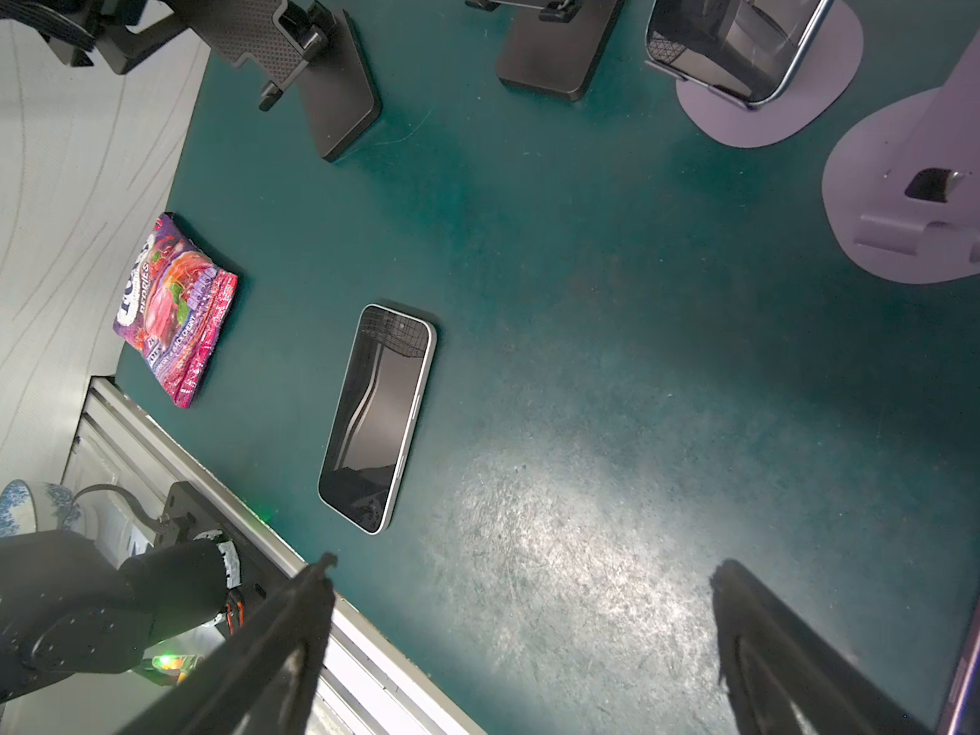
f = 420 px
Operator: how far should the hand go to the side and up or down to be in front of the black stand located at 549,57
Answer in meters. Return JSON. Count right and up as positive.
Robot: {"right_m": 0.021, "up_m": 0.121}
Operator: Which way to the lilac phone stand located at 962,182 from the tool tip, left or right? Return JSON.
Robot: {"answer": "right"}
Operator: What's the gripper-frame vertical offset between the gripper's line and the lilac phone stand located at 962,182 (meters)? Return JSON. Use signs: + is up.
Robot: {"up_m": 0.069}
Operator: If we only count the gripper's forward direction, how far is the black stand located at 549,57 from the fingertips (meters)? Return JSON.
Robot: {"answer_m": 0.265}
